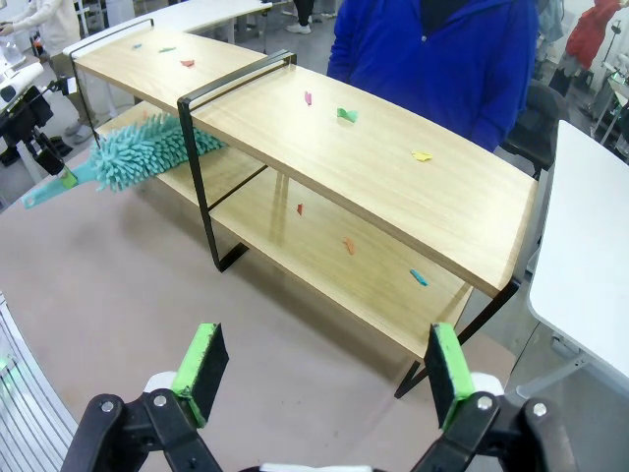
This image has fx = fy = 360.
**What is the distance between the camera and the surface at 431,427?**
0.509 m

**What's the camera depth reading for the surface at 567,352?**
1.478 m

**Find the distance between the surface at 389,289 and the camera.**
0.482 m

